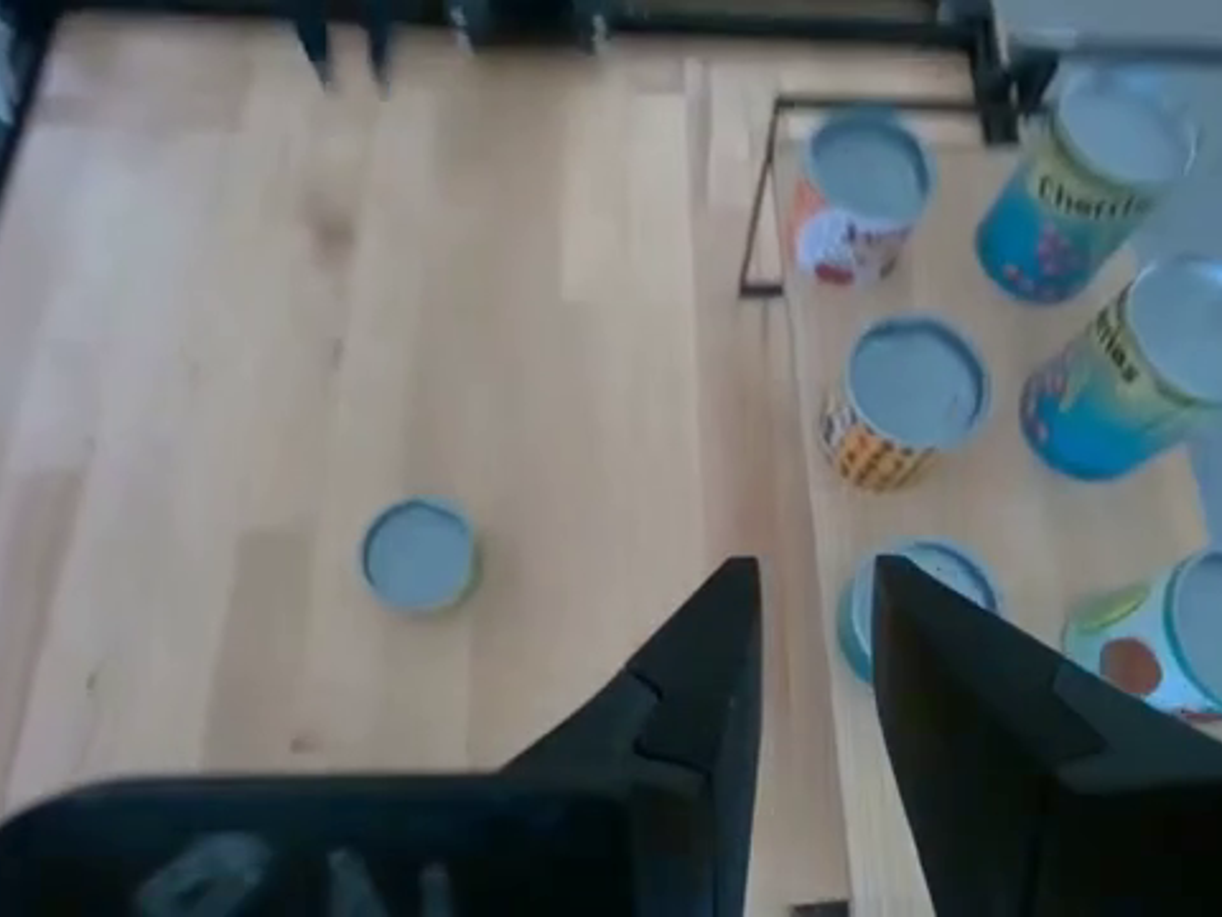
> What's the range from the camera to the lone can? Answer in inches. Number only.
18.8
> How wide must the gripper open to fit around the lone can? Answer in inches. Number only.
2.6
